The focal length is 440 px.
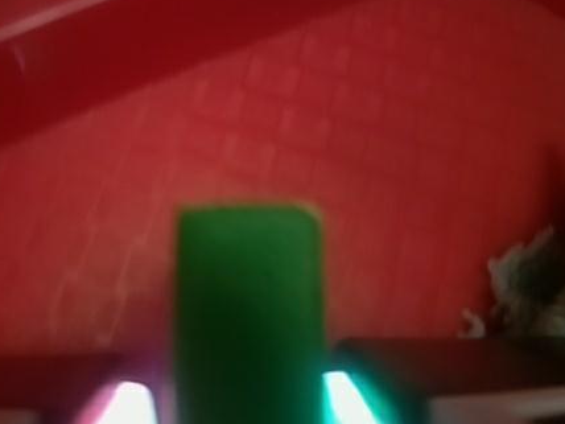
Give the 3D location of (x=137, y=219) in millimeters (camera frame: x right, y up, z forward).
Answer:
(-23, -1, 69)

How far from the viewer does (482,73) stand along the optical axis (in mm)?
90

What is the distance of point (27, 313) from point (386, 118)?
0.069 meters

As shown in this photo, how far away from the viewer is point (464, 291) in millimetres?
81

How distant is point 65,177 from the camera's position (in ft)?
0.216

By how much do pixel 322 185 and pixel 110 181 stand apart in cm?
3.6

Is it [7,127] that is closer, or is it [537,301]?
[7,127]

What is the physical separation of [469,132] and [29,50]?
7.7 cm

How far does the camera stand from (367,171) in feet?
0.261

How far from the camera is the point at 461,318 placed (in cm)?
8.0

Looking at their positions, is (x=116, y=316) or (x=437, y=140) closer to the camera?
(x=116, y=316)

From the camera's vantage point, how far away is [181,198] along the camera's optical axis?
71 mm

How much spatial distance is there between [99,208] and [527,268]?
0.078 m

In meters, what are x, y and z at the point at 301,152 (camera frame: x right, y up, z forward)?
(0.003, 0.010, 0.077)

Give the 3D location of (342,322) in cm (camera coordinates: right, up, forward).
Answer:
(1.0, -1.8, 7.4)

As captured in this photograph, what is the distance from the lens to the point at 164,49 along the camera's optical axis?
0.070 meters

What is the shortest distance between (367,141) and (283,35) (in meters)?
0.025

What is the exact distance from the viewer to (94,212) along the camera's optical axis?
6.7cm

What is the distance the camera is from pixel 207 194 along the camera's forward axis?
73mm

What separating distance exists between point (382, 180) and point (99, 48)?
2.05 inches
